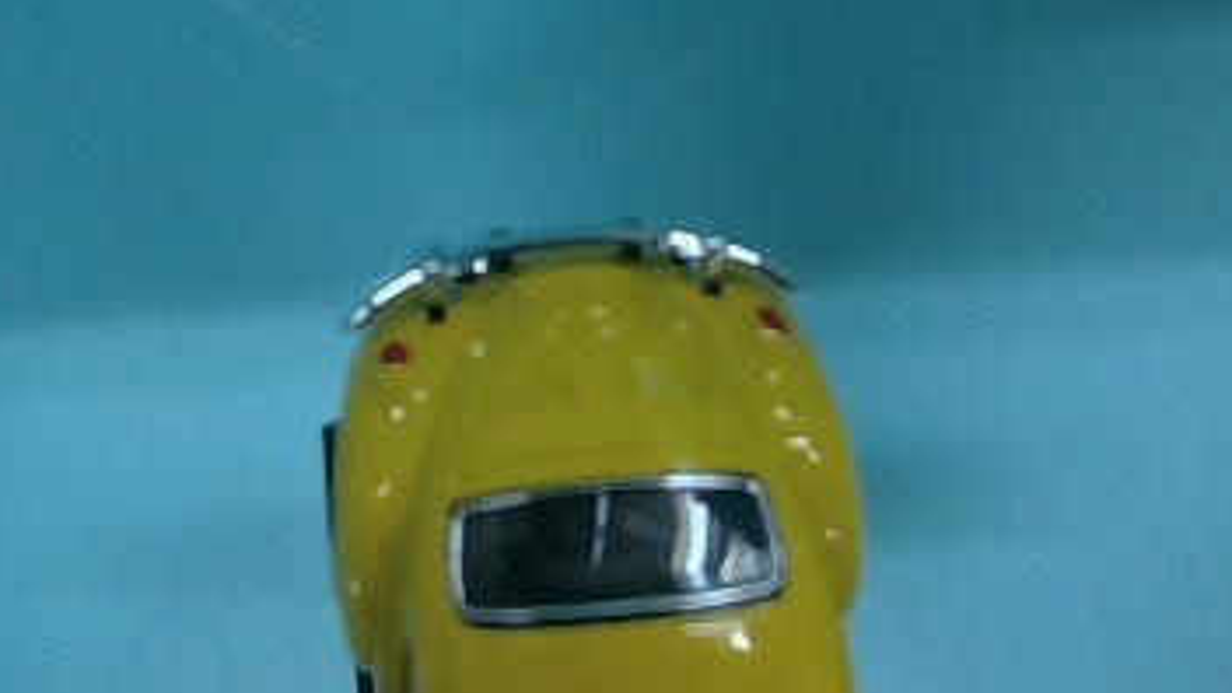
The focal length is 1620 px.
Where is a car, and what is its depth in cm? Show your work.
Location: (596, 467)
Edge pixels: (362, 685), (848, 667)
Size in the image = √((848 - 362)² + (685 - 667)²) = 486 px
Real size ≈ 4.2 cm
Distance from the camera = focal length × real size / size in the image = 1620 × 4.2 / 486 = 14.0 cm
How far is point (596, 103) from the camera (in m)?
0.201
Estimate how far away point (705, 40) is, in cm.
19.7
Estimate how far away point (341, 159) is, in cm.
20.9
